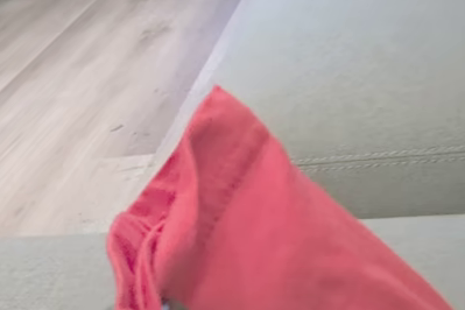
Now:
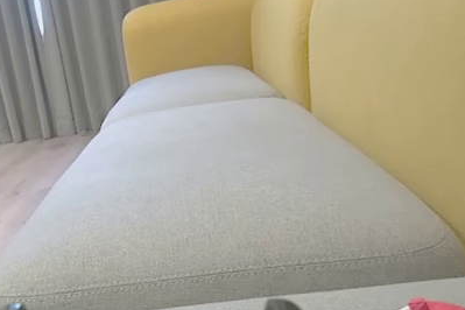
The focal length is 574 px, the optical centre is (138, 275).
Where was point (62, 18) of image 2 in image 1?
out of view
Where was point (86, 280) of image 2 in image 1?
[325, 149]
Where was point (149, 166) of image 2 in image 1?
out of view
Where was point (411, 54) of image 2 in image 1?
out of view
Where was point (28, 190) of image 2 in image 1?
out of view
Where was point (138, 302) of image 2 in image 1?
[399, 184]
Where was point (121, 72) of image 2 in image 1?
out of view
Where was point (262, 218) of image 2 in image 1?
out of view
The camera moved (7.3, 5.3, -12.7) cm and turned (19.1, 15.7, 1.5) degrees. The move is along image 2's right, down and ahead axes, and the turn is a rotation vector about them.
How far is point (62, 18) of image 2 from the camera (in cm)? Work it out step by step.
In image 1: out of view, so can't triangulate
Depth by eye ≈ 343.4 cm
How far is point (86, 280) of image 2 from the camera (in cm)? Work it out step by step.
In image 1: (325, 149)
Lens distortion: small
Without the rotation = (325, 149) rotated by (-19.1, -15.7, -1.5) degrees = (158, 343)
Parallax in x = 158 − 86 = 72 px
Pixels from centre = 158 − 138 = 20 px
Depth = (focal length × move right − pixels from centre × move ahead) ÷ parallax = (574 × 7.3 − 20 × (-12.7)) ÷ 72 = (4190.2 − (-254)) ÷ 72 = 4444.2 ÷ 72 = 61.7 cm
